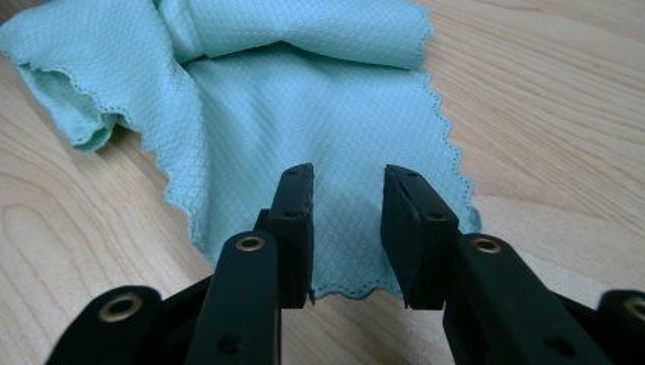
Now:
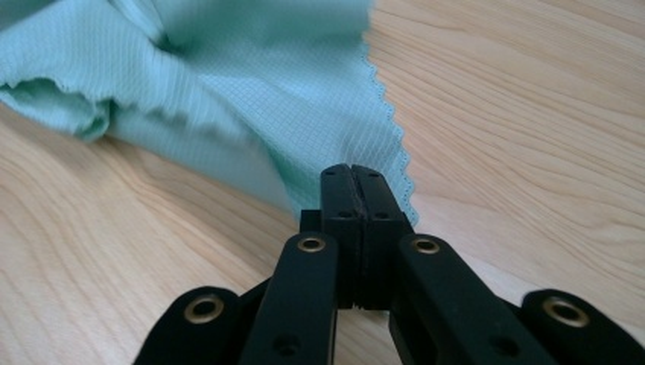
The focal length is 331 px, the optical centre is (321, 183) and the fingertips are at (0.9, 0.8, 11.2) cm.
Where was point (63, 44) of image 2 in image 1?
[90, 35]
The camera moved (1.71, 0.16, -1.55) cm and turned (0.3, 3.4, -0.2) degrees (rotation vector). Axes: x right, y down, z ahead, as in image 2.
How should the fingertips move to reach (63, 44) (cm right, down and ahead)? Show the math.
Match in image 1: (90, 35)
Lens distortion: small
Without the rotation = (90, 35) rotated by (-0.3, -3.4, 0.2) degrees = (61, 30)
Parallax in y = 30 - 44 = -14 px
Pixels from centre = 30 - 183 = -153 px
Depth = (focal length * move down - pixels from centre * move ahead) / parallax = (331 * 0.16 - (-153) * (-1.55)) / (-14) = (52.96 - 237.15) / (-14) = -184.19 / (-14) = 13.2 cm
Right of the camera = (x - centre x) * depth / focal length = (63 - 321) * 13.2 / 331 = -10.3 cm
Down from the camera = (y - centre y) * depth / focal length = (44 - 183) * 13.2 / 331 = -5.5 cm
Offset = (right, down, depth) - fingertips = (-10.3, -5.5, 13.2) - (0.9, 0.8, 11.2) = (-11.2, -6.3, 2.0) cm
Is that point where the fingertips would close? no
